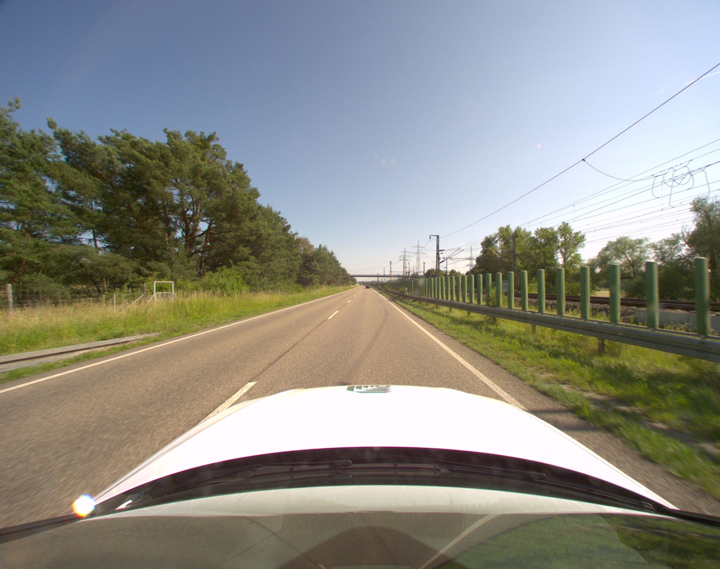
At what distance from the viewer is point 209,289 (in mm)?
17776

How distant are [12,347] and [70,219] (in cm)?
1652

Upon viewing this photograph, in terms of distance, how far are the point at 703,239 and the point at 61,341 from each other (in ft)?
193

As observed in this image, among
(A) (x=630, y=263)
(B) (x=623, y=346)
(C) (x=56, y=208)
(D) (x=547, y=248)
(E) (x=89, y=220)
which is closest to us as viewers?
(B) (x=623, y=346)

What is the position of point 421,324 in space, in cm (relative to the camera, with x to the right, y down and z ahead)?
(217, 156, 1034)

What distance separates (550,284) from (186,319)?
210ft

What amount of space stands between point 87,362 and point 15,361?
3.69 feet

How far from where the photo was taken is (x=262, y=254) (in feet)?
102

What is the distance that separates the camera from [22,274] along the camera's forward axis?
55.6ft

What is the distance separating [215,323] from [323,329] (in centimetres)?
590

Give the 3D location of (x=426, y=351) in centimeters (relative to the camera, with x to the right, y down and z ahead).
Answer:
(140, 154, 610)

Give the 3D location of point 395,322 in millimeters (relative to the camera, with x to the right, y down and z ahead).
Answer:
(1206, 1573, 10717)

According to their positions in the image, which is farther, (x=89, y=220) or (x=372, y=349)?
(x=89, y=220)

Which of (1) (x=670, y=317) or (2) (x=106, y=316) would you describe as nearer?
(2) (x=106, y=316)

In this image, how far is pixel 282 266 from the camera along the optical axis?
3443cm

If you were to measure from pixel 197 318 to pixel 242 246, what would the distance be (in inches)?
681

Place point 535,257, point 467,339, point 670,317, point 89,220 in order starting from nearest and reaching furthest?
point 467,339, point 670,317, point 89,220, point 535,257

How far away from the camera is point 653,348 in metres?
4.69

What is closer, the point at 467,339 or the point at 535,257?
the point at 467,339

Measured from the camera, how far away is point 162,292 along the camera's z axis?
1488 centimetres

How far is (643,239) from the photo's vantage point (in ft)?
145

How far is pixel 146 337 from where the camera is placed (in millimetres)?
8282

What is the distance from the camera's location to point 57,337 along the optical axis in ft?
24.5
